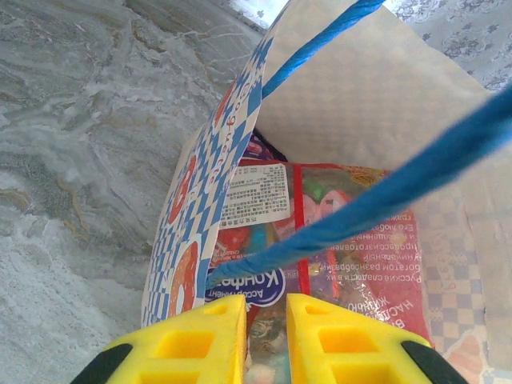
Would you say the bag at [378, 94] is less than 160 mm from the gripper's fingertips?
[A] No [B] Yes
A
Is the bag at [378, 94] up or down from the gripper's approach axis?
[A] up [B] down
A
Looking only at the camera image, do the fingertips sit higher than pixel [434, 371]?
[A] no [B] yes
B
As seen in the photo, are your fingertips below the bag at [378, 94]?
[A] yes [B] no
A
